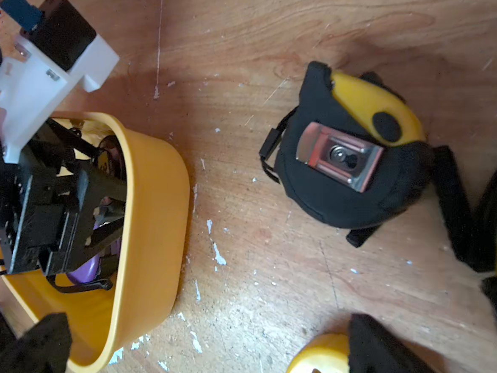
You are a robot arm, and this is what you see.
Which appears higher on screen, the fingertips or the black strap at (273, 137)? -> the black strap at (273, 137)
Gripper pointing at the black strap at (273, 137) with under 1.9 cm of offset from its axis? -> nope
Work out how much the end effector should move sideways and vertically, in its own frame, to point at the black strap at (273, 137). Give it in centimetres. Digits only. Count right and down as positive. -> [3.3, -3.2]
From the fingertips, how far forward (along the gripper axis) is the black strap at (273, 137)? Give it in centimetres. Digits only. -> 8.7
